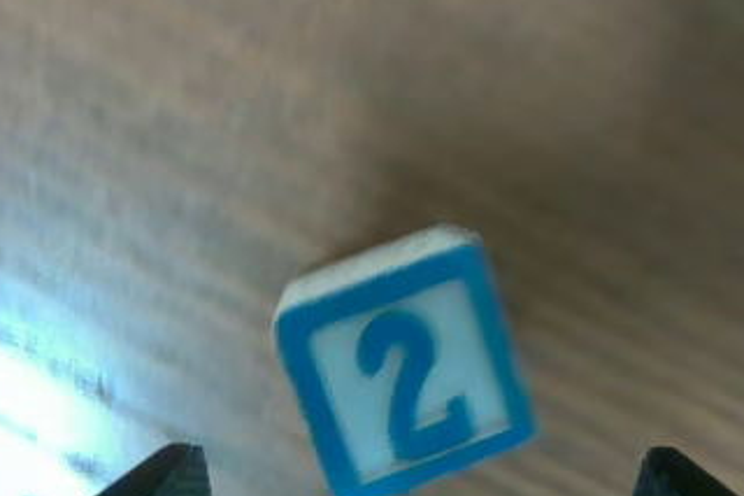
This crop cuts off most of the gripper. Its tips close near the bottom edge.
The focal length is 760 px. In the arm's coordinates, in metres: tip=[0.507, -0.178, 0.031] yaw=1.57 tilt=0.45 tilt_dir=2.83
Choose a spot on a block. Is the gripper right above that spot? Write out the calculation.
Block: at (391, 324)
Going straight down, the gripper lands at: (400, 469)
Gap right in the picture: about -0.002 m
Gap up in the picture: about 0.020 m
Picture right, in the arm's axes = (cos(yaw), sin(yaw)) = (cos(1.57), sin(1.57)) = (0.001, 1.000)
Picture up, in the arm's axes = (-sin(yaw), cos(yaw)) = (-1.000, 0.001)
Move = gap right * picture right + gap up * picture up = -0.002 * (0.001, 1.000) + 0.020 * (-1.000, 0.001) = (-0.020, -0.002) m
New position = tip + move = (0.507, -0.178) + (-0.020, -0.002) = (0.487, -0.180) m
Length of the move = sqrt((-0.020)^2 + (-0.002)^2) = 0.02010 m
Lined up (within 0.02 m)? 0.02010 >= 0.02, so no
